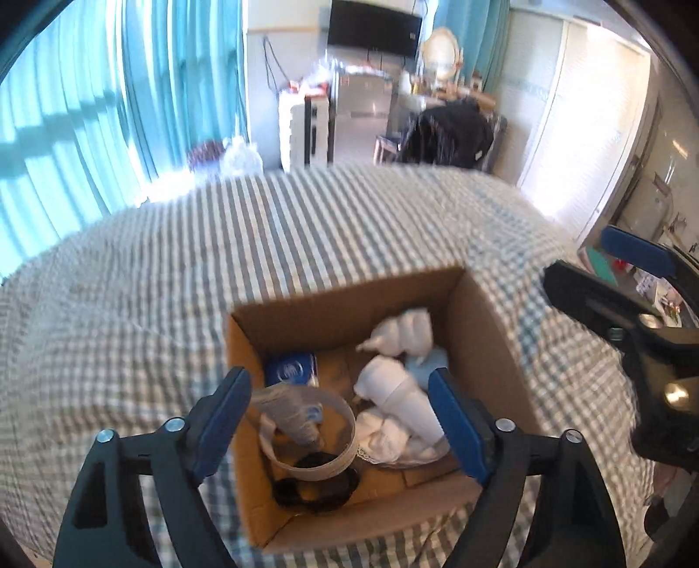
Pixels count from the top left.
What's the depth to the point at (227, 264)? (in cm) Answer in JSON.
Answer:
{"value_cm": 34.6}
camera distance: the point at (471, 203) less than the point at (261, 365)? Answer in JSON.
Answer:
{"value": false}
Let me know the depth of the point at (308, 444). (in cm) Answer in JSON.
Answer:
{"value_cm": 22.6}
